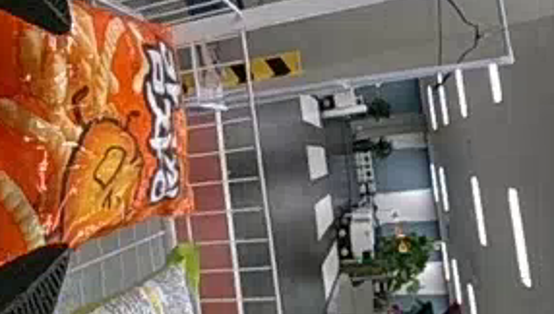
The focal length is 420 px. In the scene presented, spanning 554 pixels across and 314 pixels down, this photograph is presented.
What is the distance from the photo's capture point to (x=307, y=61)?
2002 millimetres

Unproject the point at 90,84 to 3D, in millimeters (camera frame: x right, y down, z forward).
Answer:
(-99, -38, 212)

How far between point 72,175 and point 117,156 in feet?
0.125

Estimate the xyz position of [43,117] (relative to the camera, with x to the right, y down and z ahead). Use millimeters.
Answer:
(-107, -18, 182)

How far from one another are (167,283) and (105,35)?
178mm

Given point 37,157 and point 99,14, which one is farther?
point 99,14

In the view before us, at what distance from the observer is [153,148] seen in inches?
10.80

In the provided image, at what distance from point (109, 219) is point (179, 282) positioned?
10.2 centimetres

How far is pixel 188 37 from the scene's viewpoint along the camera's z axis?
0.396m

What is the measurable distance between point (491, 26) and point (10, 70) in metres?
1.964

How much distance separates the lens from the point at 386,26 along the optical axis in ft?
6.235

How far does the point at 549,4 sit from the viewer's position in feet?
5.773

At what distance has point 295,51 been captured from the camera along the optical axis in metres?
1.989

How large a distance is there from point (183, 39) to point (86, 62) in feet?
0.652

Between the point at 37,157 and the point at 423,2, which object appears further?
the point at 423,2

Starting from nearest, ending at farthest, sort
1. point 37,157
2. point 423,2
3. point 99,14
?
point 37,157
point 99,14
point 423,2

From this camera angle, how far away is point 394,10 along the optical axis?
6.195 ft

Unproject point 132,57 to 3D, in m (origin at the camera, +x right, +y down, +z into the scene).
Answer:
(-0.090, -0.062, 0.253)

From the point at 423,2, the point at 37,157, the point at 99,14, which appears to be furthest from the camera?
the point at 423,2

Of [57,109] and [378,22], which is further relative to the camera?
[378,22]

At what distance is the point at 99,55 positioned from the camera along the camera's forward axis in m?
0.223

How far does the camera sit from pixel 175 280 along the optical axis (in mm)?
314

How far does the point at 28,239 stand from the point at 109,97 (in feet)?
0.283
